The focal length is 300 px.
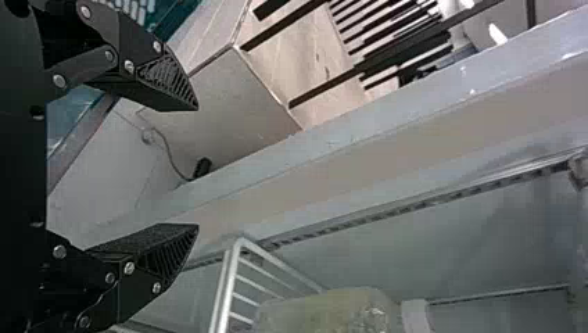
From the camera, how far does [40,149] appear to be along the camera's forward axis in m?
0.077

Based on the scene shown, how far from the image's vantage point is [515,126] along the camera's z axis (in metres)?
0.193

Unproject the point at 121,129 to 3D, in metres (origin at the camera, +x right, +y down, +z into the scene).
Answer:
(-0.674, -0.135, 1.138)

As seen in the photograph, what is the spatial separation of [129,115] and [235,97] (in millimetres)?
453

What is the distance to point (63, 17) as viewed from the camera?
10.8cm

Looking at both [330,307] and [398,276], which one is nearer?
[330,307]

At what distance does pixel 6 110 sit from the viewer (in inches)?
2.76

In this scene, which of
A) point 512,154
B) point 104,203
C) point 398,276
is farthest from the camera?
point 104,203

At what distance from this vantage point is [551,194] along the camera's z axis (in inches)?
9.57

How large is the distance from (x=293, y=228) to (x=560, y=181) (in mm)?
224

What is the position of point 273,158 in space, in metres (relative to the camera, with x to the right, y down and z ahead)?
(-0.021, -0.005, 0.255)

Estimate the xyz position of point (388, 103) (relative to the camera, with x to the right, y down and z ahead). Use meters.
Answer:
(0.064, -0.044, 0.215)

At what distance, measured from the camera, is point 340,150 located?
220mm

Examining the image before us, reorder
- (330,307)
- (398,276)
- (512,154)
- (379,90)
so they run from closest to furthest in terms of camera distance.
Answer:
(512,154) → (330,307) → (398,276) → (379,90)

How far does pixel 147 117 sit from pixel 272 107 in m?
0.501

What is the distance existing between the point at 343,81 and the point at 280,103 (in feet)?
0.799

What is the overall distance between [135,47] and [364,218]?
22.0cm

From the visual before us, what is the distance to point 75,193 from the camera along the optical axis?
3.091 ft

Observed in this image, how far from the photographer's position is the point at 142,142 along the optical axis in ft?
3.933

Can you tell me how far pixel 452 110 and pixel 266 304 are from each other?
0.773ft

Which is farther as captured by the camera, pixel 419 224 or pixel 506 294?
pixel 506 294

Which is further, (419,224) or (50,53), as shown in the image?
(419,224)

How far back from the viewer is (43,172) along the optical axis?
79 mm
